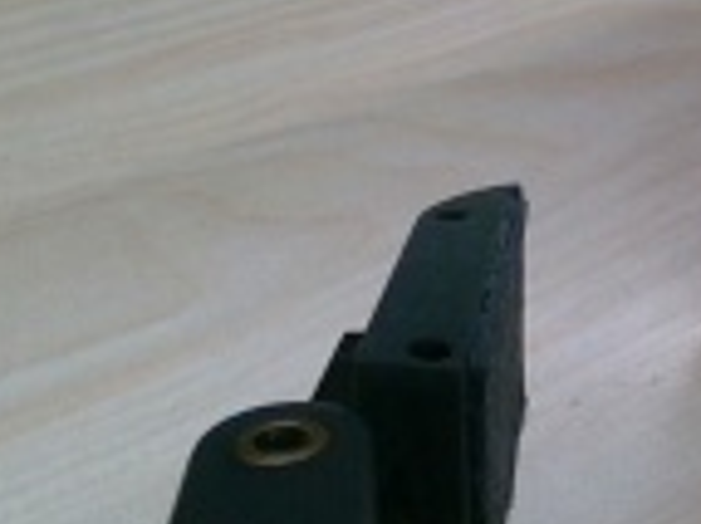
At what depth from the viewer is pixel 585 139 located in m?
0.201

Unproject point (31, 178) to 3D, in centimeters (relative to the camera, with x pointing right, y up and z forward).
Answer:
(-5.3, 1.4, 20.3)

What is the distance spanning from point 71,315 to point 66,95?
0.164 feet

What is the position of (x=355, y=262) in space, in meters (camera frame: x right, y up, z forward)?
(0.002, 0.000, 0.187)

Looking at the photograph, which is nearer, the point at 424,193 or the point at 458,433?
the point at 458,433

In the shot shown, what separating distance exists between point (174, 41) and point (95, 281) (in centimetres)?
5.8

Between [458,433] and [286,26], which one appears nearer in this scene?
[458,433]

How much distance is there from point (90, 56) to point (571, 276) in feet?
0.336

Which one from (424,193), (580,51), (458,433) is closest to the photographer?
(458,433)

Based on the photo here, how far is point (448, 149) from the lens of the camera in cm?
20.2

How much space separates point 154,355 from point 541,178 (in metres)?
0.073

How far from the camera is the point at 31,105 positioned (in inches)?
8.41

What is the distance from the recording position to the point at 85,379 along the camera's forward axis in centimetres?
17.7

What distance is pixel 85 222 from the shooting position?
0.642 ft

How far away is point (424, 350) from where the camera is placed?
0.274ft

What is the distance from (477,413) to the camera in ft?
0.265

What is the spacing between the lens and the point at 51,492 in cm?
16.5

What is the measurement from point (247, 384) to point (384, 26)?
8.6 cm

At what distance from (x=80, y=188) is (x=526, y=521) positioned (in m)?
0.098

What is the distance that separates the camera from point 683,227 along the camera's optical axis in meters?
0.187

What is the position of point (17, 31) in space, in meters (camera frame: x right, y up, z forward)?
(-0.061, 0.044, 0.226)

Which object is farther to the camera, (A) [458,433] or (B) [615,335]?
(B) [615,335]

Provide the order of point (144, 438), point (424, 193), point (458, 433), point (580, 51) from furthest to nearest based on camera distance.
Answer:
point (580, 51), point (424, 193), point (144, 438), point (458, 433)
